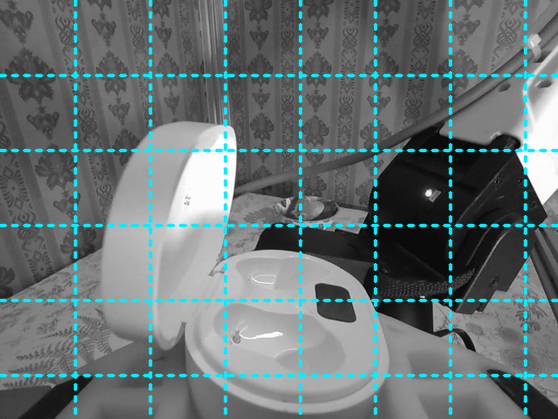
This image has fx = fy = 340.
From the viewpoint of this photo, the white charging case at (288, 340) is 63 millimeters away.
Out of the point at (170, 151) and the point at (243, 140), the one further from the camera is the point at (243, 140).
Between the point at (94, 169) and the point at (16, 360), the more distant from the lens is the point at (94, 169).
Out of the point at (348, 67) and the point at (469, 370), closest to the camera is the point at (469, 370).
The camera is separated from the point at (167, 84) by 728 millimeters.
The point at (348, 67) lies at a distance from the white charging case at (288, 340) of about 747 millimeters.
